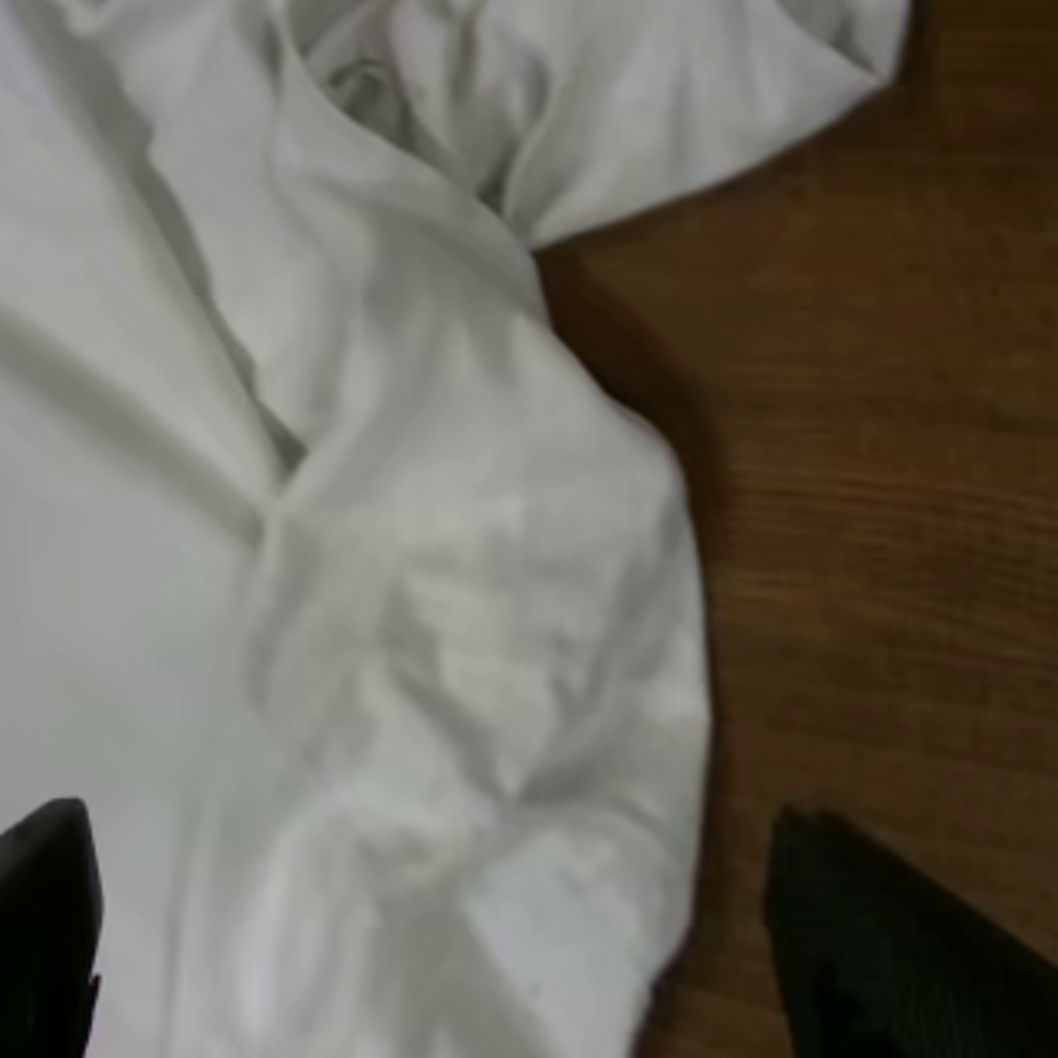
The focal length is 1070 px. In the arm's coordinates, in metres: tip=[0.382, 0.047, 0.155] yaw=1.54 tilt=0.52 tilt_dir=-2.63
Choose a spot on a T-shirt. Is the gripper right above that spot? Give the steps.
T-shirt: pixel (31, 455)
Going straight down, the gripper lands at: (655, 625)
Offset right in the image ≈ -0.180 m
Offset up in the image ≈ 0.039 m
Image right, in the arm's axes = (cos(yaw), sin(yaw)) = (cos(1.54), sin(1.54)) = (0.031, 1.000)
Image up, in the arm's axes = (-sin(yaw), cos(yaw)) = (-1.000, 0.031)
Move = offset right × image right + offset up × image up = -0.180 × (0.031, 1.000) + 0.039 × (-1.000, 0.031) = (-0.045, -0.179) m
Target = tip + move = (0.382, 0.047) + (-0.045, -0.179) = (0.337, -0.132) m
Length of the move = √((-0.045)² + (-0.179)²) = 0.185 m
Lined up (within 0.02 m)? 0.185 ≥ 0.02, so no
